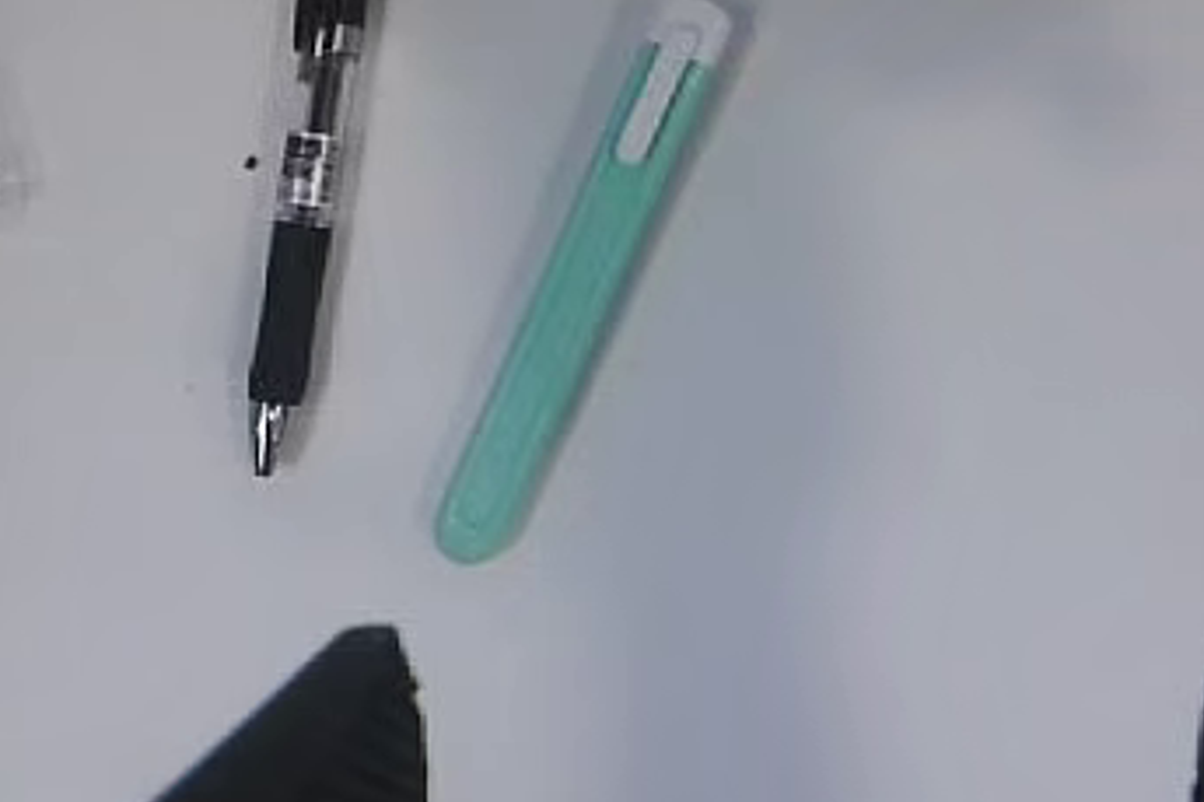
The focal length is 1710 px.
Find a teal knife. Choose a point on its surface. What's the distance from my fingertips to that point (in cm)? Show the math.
Where the fingertips would meet: at (796, 673), depth: about 12.1 cm
Teal knife: at (582, 288), depth: about 35.2 cm
Ahead = object depth - fingertip depth = 35.2 - 12.1 = 23.1 cm
Right of the fingertips: about -4.6 cm
Down from the fingertips: about -3.0 cm
Distance = sqrt(ahead^2 + right^2 + down^2) = sqrt(23.1^2 + (-4.6)^2 + (-3.0)^2) = 23.7 cm
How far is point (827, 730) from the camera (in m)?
0.359
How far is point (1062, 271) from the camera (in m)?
0.353
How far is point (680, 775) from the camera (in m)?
0.363
